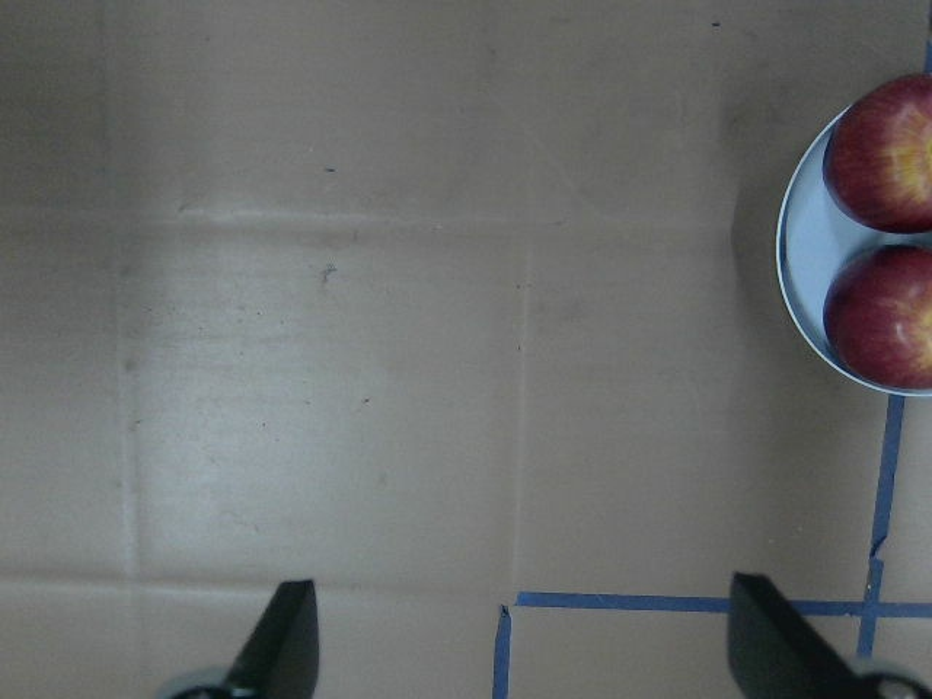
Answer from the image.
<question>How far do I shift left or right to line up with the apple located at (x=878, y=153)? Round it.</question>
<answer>Should be 19 cm to the right.</answer>
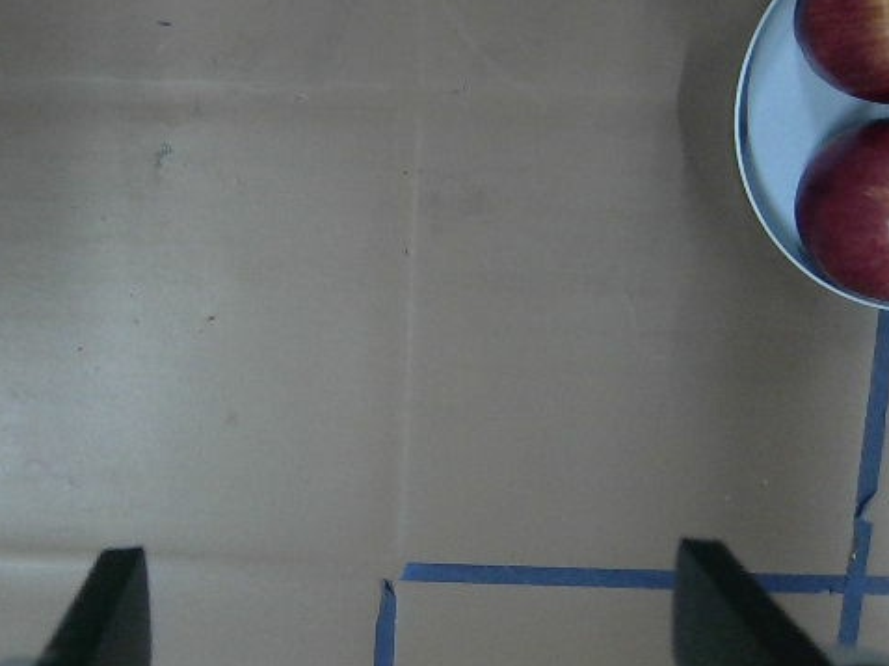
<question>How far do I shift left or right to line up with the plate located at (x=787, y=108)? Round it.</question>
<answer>Should be 19 cm to the right.</answer>
